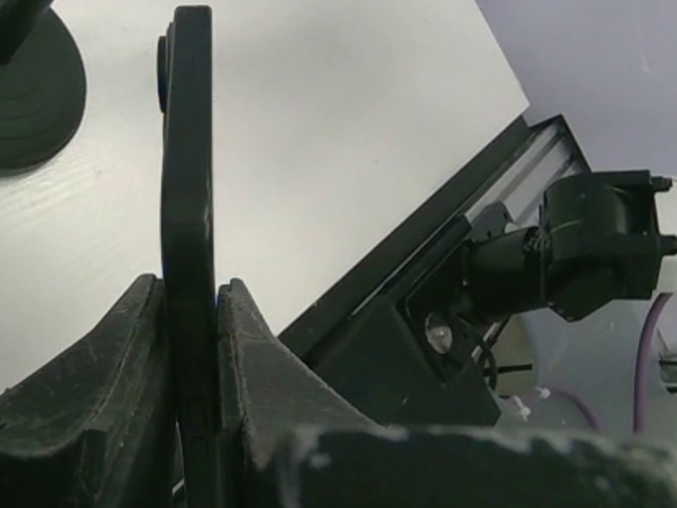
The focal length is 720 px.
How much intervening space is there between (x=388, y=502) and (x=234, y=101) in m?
0.450

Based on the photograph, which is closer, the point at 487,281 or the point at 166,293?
the point at 166,293

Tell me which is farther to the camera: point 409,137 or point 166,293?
point 409,137

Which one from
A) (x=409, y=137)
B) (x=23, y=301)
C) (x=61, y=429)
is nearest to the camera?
(x=61, y=429)

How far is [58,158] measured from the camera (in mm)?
353

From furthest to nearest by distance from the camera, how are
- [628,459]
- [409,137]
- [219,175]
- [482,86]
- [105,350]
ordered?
1. [482,86]
2. [409,137]
3. [219,175]
4. [105,350]
5. [628,459]

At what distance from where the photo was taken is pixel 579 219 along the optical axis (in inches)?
19.84

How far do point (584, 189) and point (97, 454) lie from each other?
488mm

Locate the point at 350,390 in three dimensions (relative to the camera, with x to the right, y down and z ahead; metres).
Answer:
(0.005, 0.087, 0.470)

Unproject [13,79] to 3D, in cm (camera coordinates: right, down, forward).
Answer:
(-16.3, -8.8, 33.4)

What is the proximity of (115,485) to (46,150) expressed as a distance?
0.994 ft

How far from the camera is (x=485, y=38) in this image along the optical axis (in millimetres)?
766

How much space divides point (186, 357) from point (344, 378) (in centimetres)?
36.1

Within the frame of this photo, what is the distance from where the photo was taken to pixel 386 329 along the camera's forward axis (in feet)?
1.682

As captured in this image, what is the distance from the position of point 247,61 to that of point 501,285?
253mm

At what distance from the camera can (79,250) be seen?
1.146ft

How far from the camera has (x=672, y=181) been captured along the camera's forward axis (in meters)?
0.503

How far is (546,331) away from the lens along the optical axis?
68.0cm

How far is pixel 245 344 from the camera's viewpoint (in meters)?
0.103

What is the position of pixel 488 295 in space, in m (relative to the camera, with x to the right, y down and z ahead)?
(0.111, 0.031, 0.576)

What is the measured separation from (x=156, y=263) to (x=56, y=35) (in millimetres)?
136

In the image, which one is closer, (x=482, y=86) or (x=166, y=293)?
(x=166, y=293)

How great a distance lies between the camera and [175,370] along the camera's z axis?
114 millimetres
